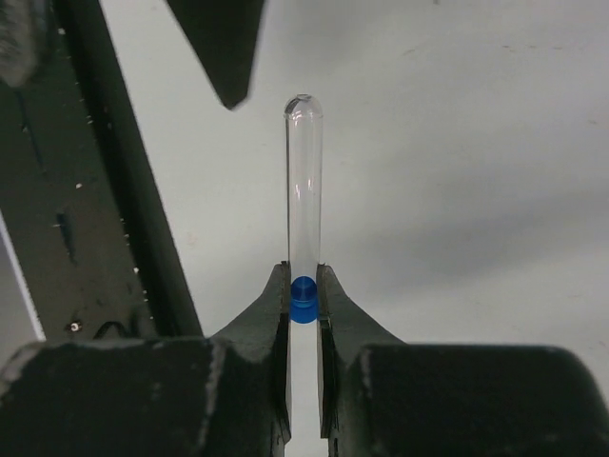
> Tell me the distance from the viewpoint to the spot at pixel <294, 337>.
(A) 30.7 cm
(B) 17.6 cm
(C) 10.1 cm
A
> Does the spot at pixel <147, 303> sit beyond the 40 cm mark from the camera?
(A) No
(B) Yes
A
> distance the spot at pixel <357, 286> and the spot at pixel <440, 136>
(A) 12.7 cm
(B) 6.0 cm
A
